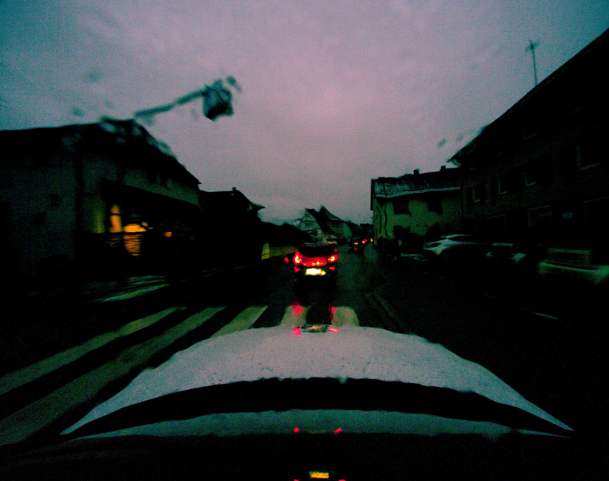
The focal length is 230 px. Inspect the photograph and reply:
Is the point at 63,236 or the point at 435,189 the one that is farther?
the point at 435,189

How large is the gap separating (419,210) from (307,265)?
803 inches

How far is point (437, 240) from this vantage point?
1151 cm

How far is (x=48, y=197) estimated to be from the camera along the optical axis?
11880 millimetres

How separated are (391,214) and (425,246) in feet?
43.5

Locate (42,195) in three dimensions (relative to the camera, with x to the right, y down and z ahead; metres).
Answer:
(-13.90, -2.26, 11.92)

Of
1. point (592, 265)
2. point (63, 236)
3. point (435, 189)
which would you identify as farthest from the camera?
point (435, 189)

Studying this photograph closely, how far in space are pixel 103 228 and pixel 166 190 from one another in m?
5.61

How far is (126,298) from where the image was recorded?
6.51 meters

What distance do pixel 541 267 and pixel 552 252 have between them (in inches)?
19.3

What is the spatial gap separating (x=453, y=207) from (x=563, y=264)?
66.3ft

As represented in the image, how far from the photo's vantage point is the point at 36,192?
12.0 meters

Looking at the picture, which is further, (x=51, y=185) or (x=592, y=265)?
(x=51, y=185)

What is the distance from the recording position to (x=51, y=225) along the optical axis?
11750mm

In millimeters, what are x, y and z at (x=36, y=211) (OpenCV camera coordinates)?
(-14275, -1430, 11933)

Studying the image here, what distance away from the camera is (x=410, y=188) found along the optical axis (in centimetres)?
2494

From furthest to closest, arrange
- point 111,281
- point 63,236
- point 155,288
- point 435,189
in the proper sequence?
point 435,189 → point 63,236 → point 111,281 → point 155,288

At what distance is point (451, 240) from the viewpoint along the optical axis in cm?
1133

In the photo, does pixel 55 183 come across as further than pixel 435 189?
No

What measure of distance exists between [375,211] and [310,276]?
22907 mm

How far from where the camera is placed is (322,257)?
7.89 metres

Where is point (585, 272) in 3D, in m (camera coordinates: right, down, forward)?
(5.83, 0.69, 4.80)

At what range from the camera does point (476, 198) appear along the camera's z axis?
1677 centimetres
